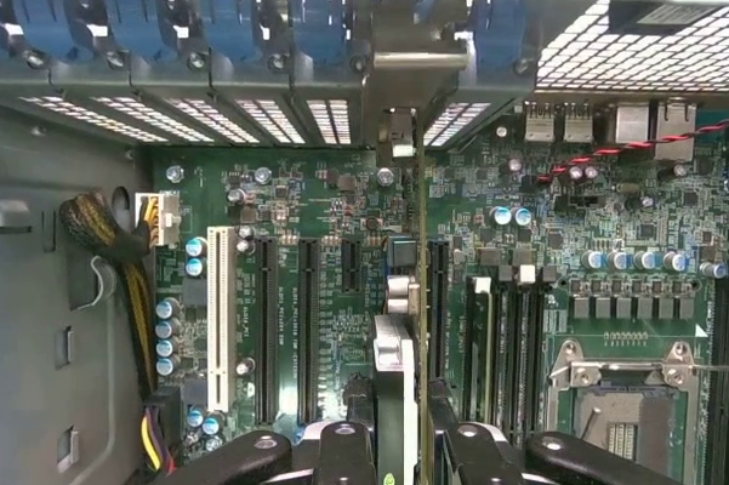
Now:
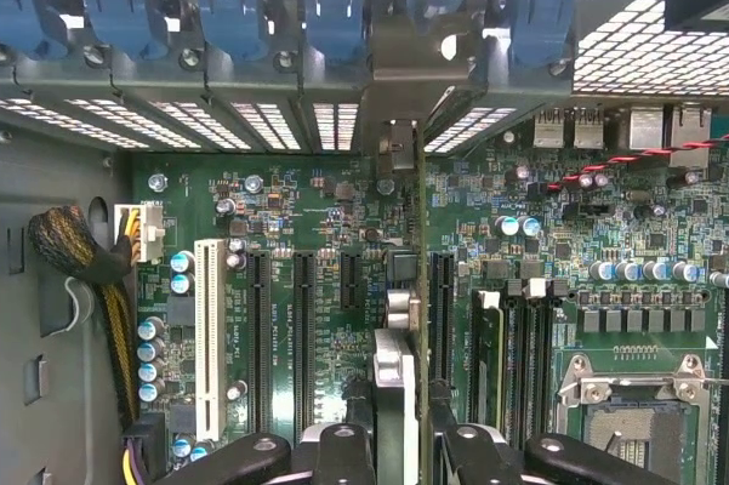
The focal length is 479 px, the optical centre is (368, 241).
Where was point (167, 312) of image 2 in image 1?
[183, 293]
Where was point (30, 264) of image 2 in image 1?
[61, 244]
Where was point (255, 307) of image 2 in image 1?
[263, 289]
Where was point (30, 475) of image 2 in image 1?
[60, 433]
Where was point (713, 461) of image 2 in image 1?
[702, 446]
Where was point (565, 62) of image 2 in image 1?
[527, 61]
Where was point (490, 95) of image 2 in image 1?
[462, 91]
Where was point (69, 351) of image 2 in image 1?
[94, 323]
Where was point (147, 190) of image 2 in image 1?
[165, 181]
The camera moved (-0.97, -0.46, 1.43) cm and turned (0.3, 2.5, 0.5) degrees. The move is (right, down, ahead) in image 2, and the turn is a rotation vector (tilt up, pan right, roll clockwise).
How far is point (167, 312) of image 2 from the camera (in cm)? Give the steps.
Match in image 1: (183, 293)
Lens distortion: small
With the camera's turn undone = (183, 293) rotated by (-0.3, -2.5, -0.5) degrees = (159, 298)
Disparity in y = 298 - 312 = -14 px
Pixels from centre = 298 - 241 = 57 px
Depth = (focal length * move down - pixels from centre * move ahead) / disparity = (479 * (-0.46) - 57 * 1.43) / (-14) = (-220.34 - 81.51) / (-14) = -301.85 / (-14) = 21.6 cm
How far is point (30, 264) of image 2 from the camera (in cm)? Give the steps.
Match in image 1: (61, 244)
Lens distortion: small
With the camera's turn undone = (61, 244) rotated by (-0.3, -2.5, -0.5) degrees = (31, 249)
Disparity in y = 249 - 264 = -15 px
Pixels from centre = 249 - 241 = 8 px
Depth = (focal length * move down - pixels from centre * move ahead) / disparity = (479 * (-0.46) - 8 * 1.43) / (-15) = (-220.34 - 11.44) / (-15) = -231.78 / (-15) = 15.5 cm
